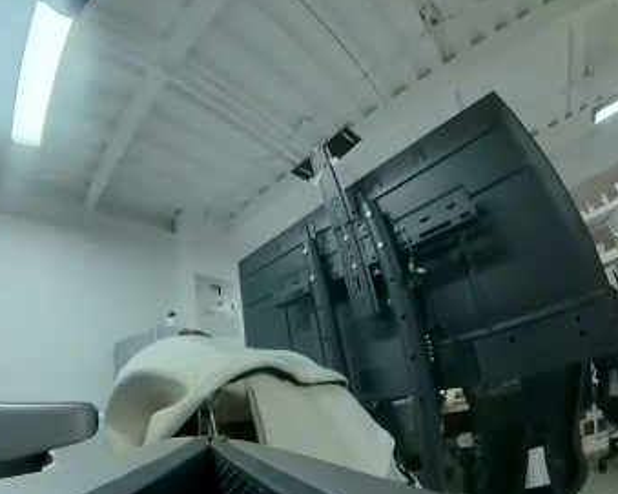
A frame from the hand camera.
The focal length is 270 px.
Give me the depth of the point at (135, 267). Give it in m.
Answer: ~2.07 m
Give me the depth of the point at (274, 245). Give it in m.
Answer: ~1.21 m
Give me the depth of the point at (392, 97). Give it in m.
Answer: ~2.34 m
Give me the depth of the point at (252, 303). Give it in m.
Answer: ~1.20 m
Give me the depth of the point at (449, 214). Give it in m.
Answer: ~0.68 m
